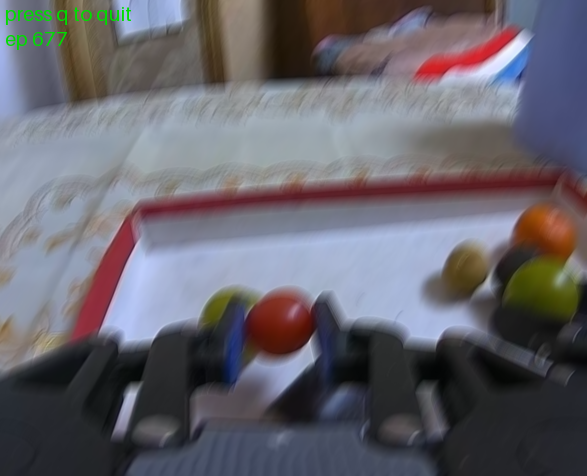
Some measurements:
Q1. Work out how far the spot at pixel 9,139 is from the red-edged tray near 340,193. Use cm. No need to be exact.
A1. Straight line: 47 cm.

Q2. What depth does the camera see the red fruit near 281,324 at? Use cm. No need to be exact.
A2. Roughly 14 cm.

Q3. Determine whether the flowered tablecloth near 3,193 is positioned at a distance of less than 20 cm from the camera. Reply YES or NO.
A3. NO

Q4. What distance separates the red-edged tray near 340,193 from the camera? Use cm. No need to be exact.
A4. I'd estimate 27 cm.

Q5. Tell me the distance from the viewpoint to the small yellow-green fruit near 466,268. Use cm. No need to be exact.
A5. I'd say 22 cm.

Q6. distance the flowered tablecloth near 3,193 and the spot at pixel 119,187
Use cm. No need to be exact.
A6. roughly 14 cm

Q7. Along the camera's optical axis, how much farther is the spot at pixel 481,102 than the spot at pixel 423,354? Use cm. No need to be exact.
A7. Roughly 40 cm farther from the camera.

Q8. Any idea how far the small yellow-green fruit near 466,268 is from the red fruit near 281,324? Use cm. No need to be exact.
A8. That's roughly 13 cm.

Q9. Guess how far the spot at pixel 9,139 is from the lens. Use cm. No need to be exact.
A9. 46 cm, roughly.

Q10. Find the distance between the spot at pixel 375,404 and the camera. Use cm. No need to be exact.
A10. 7 cm or so.

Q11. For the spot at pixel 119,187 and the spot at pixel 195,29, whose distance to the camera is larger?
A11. Probably the spot at pixel 195,29.

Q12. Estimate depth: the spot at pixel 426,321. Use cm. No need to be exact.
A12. Around 22 cm.

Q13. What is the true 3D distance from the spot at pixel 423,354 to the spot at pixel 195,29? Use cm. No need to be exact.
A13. Around 100 cm, point to point.

